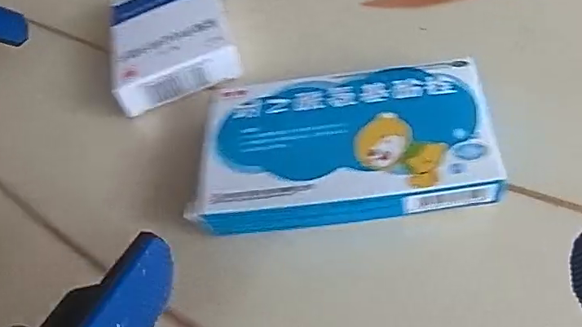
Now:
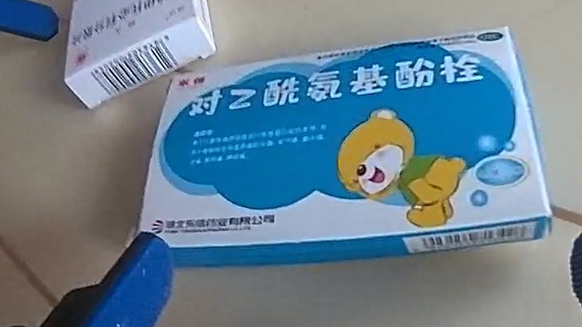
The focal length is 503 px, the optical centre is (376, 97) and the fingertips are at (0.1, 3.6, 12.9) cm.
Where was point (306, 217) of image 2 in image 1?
[335, 184]
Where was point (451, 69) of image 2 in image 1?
[433, 85]
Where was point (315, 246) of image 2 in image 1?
[340, 205]
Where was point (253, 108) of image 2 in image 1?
[288, 112]
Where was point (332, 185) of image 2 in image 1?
[352, 163]
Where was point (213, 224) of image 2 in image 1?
[262, 193]
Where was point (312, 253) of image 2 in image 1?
[336, 211]
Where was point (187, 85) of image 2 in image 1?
[231, 96]
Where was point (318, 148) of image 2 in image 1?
[340, 138]
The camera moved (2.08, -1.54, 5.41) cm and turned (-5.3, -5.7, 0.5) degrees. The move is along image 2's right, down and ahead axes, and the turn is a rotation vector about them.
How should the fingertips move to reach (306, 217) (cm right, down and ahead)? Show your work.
In image 1: (335, 184)
Lens distortion: small
With the camera's turn undone = (335, 184) rotated by (5.3, 5.7, -0.5) degrees = (386, 137)
Parallax in x = 386 − 306 = 80 px
Pixels from centre = 386 − 376 = 10 px
Depth = (focal length × move right − pixels from centre × move ahead) ÷ parallax = (503 × 2.08 − 10 × 5.41) ÷ 80 = (1046.24 − 54.1) ÷ 80 = 992.14 ÷ 80 = 12.4 cm
Right of the camera = (x − centre x) × depth ÷ focal length = (306 − 376) × 12.4 ÷ 503 = -1.7 cm
Down from the camera = (y − centre y) × depth ÷ focal length = (217 − 97) × 12.4 ÷ 503 = 3.0 cm
From the fingertips = (right, down, depth) − fingertips = (-1.7, 3.0, 12.4) − (0.1, 3.6, 12.9) = (-1.8, -0.6, -0.5) cm
Would the fingertips close on that exact spot? yes
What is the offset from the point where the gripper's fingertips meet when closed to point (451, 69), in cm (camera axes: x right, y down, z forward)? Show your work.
In image 1: (433, 85)
Lens distortion: small
With the camera's turn undone = (433, 85) rotated by (5.3, 5.7, -0.5) degrees = (485, 37)
Parallax in x = 485 − 451 = 34 px
Pixels from centre = 485 − 376 = 109 px
Depth = (focal length × move right − pixels from centre × move ahead) ÷ parallax = (503 × 2.08 − 109 × 5.41) ÷ 34 = (1046.24 − 589.69) ÷ 34 = 456.55 ÷ 34 = 13.4 cm
Right of the camera = (x − centre x) × depth ÷ focal length = (451 − 376) × 13.4 ÷ 503 = 2.0 cm
Down from the camera = (y − centre y) × depth ÷ focal length = (69 − 97) × 13.4 ÷ 503 = -0.7 cm
From the fingertips = (right, down, depth) − fingertips = (2.0, -0.7, 13.4) − (0.1, 3.6, 12.9) = (1.9, -4.3, 0.5) cm
Would the fingertips close on that exact spot? no
